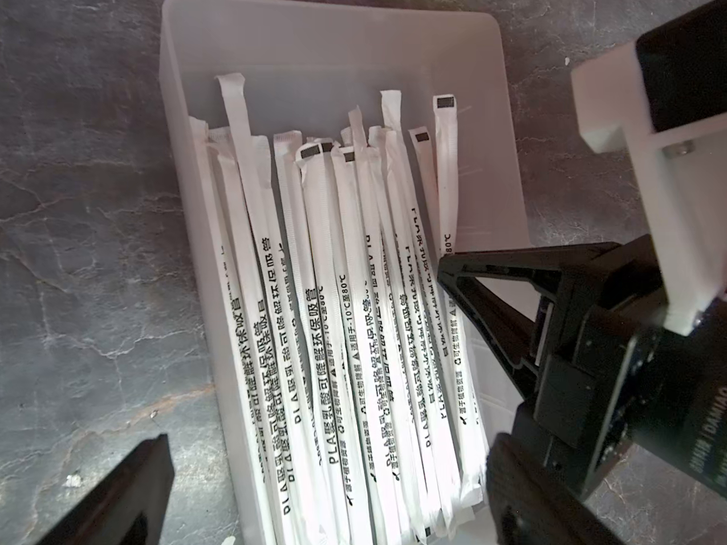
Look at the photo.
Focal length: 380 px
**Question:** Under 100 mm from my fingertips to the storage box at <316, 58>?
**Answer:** No

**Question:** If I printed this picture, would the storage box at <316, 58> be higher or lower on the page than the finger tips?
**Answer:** Higher

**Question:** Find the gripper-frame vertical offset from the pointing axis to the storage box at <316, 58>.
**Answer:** 74 mm up

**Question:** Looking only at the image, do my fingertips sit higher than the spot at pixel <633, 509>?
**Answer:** Yes

